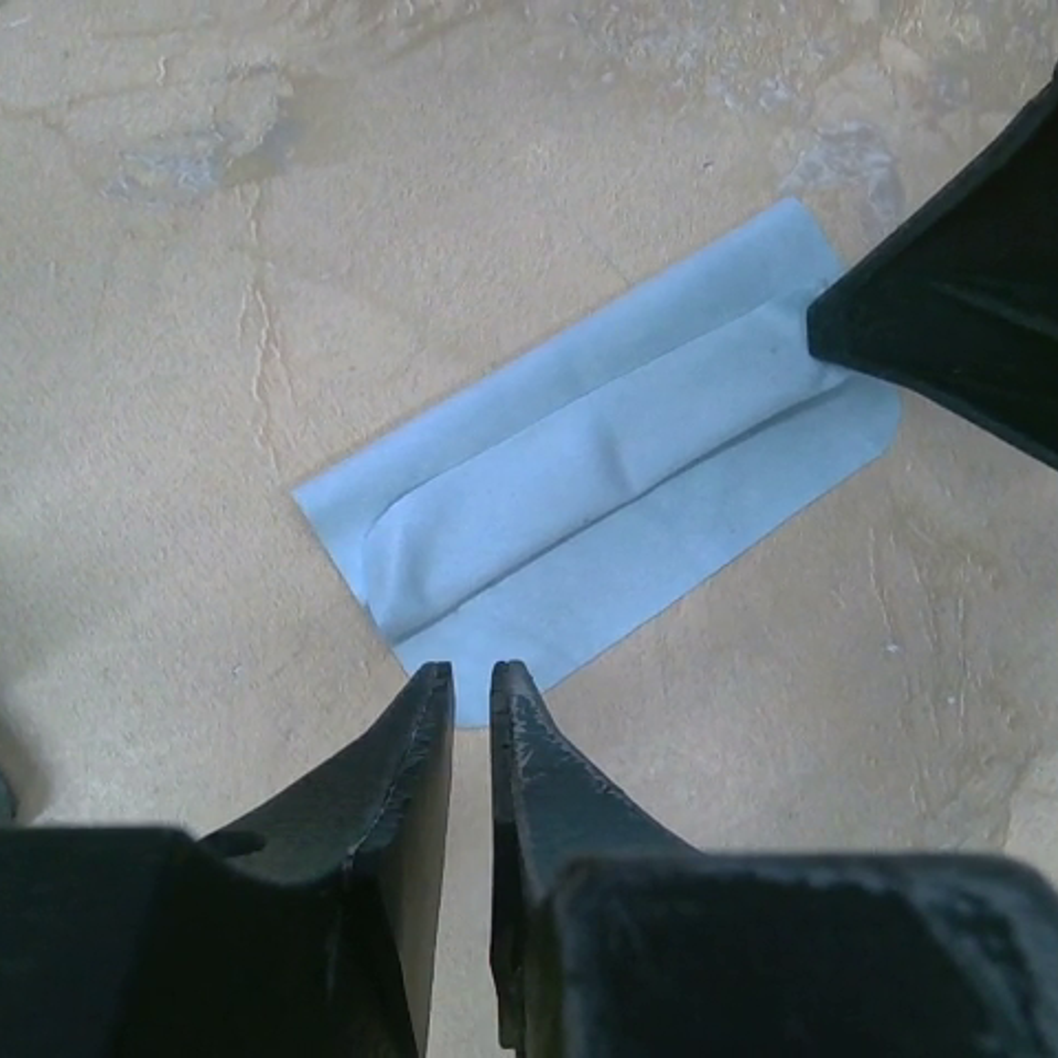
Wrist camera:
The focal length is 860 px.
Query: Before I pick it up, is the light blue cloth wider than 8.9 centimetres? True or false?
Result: False
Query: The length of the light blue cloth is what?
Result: Along its longest axis, the light blue cloth measures 11.5 centimetres.
